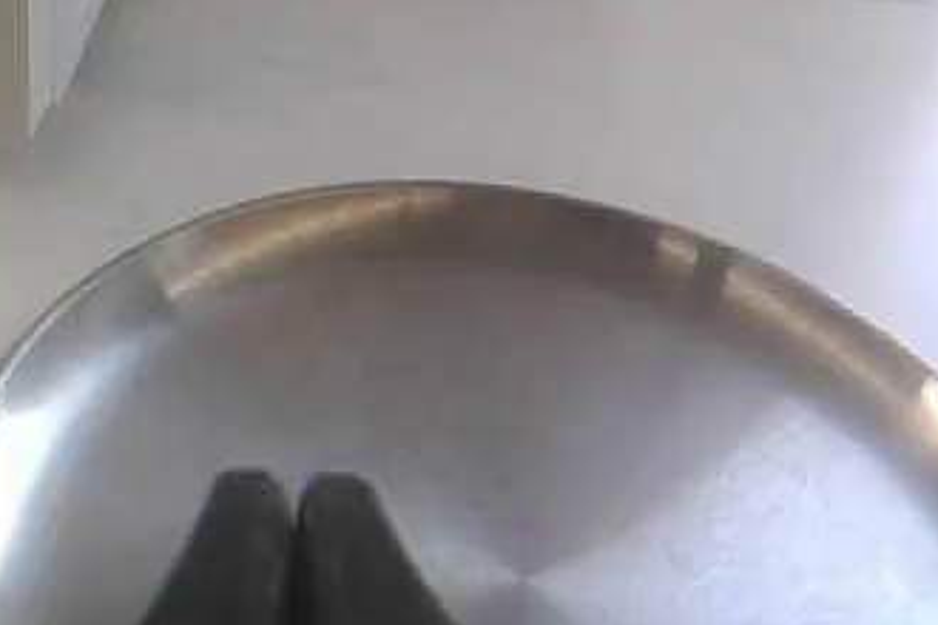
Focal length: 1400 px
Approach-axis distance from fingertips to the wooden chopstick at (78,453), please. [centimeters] Not in this picture
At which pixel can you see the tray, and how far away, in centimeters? (743,526), 33.0 cm
